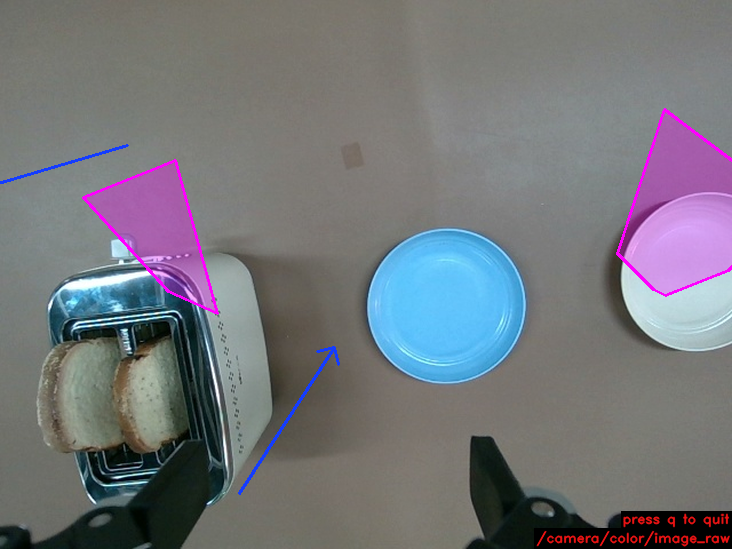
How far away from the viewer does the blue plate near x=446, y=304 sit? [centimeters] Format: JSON {"answer_cm": 57.4}
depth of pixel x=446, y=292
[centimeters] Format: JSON {"answer_cm": 57.2}
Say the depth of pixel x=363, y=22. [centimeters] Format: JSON {"answer_cm": 54.6}
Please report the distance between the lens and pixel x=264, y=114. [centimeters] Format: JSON {"answer_cm": 56.2}
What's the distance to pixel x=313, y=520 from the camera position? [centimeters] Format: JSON {"answer_cm": 62.6}
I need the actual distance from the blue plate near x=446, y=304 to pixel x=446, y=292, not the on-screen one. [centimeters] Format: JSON {"answer_cm": 1.6}
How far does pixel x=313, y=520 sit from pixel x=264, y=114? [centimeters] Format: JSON {"answer_cm": 55.9}
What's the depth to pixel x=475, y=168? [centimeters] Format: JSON {"answer_cm": 56.2}
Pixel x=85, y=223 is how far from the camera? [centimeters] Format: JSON {"answer_cm": 58.5}
